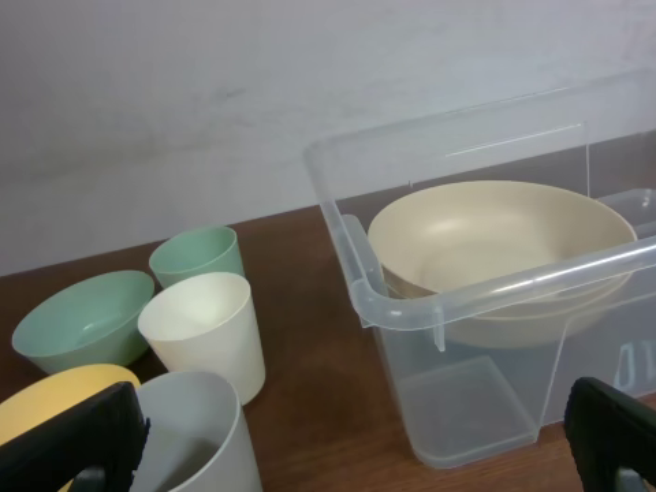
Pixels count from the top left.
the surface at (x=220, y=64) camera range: 54.9 cm.
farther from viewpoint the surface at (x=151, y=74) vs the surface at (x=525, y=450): The surface at (x=151, y=74).
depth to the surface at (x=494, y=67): 58.0 cm.
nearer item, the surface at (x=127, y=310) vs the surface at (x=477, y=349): The surface at (x=477, y=349).
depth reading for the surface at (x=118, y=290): 46.8 cm.
